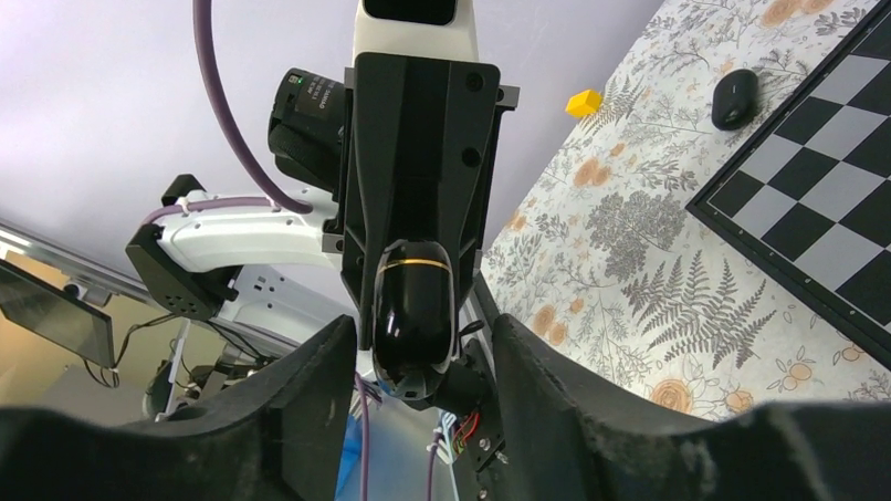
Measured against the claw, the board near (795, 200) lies right.
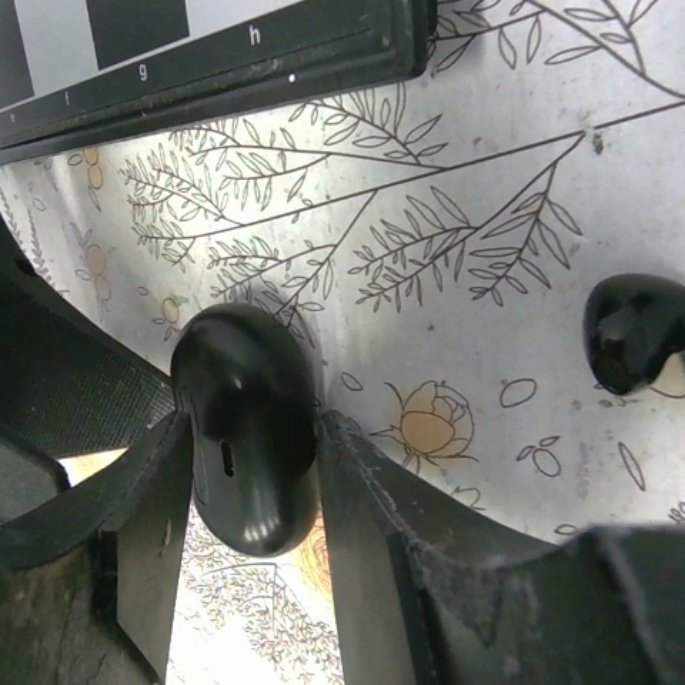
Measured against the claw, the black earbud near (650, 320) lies right.
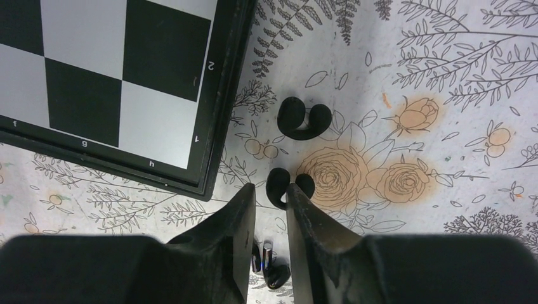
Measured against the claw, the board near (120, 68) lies left.
